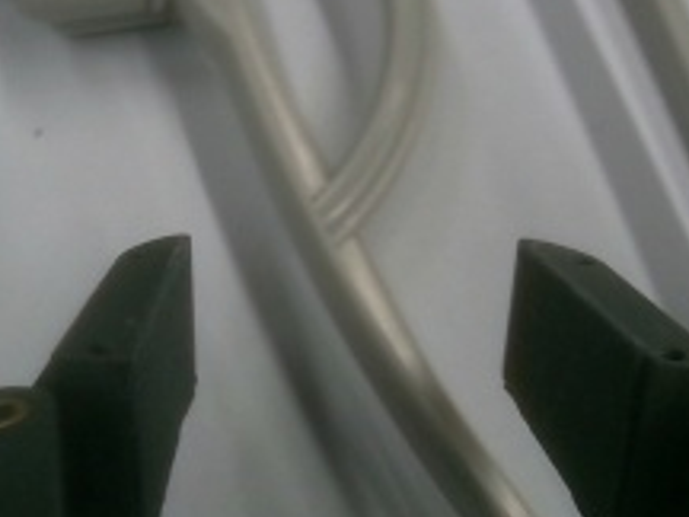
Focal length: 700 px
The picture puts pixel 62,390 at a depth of 6.5 centimeters.
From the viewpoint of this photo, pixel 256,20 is 15.1 centimeters away.
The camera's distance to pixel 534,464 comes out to 13.9 centimeters.
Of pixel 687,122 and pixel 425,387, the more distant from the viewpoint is pixel 687,122.
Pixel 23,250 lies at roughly 12.6 centimeters from the camera.
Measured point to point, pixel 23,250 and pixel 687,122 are 15.7 centimeters apart.
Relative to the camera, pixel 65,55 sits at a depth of 14.0 centimeters.
